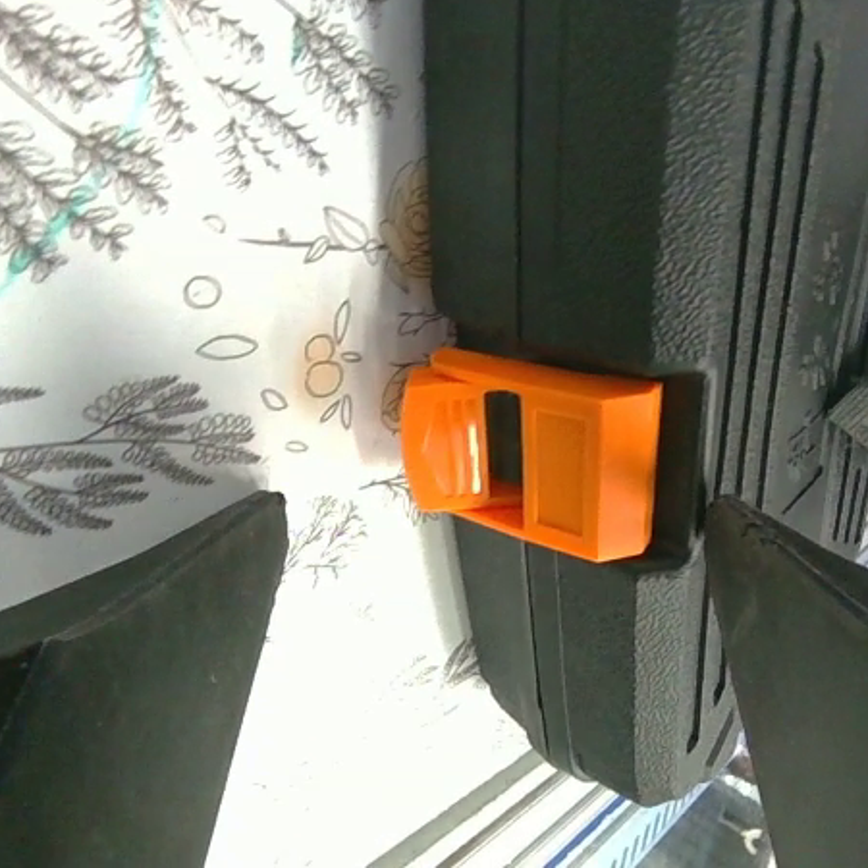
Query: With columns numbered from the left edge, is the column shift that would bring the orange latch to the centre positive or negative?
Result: negative
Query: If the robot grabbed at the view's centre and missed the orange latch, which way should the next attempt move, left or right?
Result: right
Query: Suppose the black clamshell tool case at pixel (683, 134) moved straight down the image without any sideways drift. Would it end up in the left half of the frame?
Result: no
